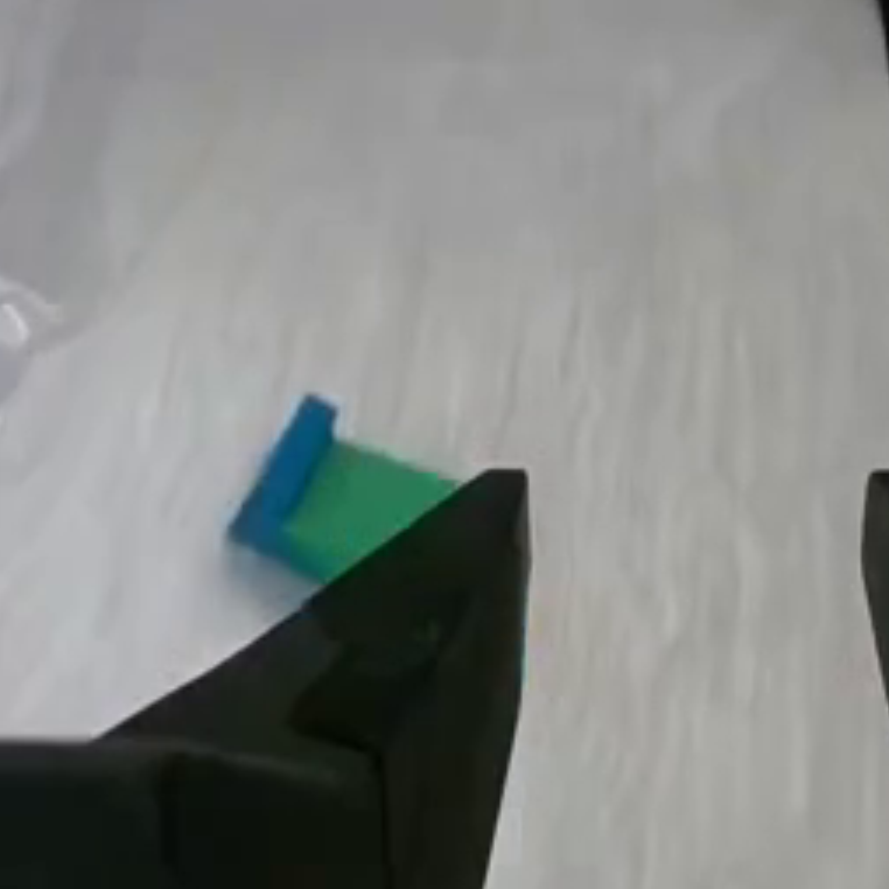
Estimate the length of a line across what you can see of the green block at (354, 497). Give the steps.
Actual span: about 3.4 cm
Endpoints: (287, 551), (400, 462)
Span in pixels = sqrt((400 - 287)^2 + (551 - 462)^2) = 144 px
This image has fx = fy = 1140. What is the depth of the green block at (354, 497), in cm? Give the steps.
Distance = focal length * actual span / span in pixels = 1140 * 3.4 / 144 = 26.9 cm
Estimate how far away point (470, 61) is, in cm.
42.2
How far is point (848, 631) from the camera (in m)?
0.361
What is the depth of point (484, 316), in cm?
35.9
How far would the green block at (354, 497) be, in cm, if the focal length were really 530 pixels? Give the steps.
Distance = focal length * actual span / span in pixels = 530 * 3.4 / 144 = 12.5 cm
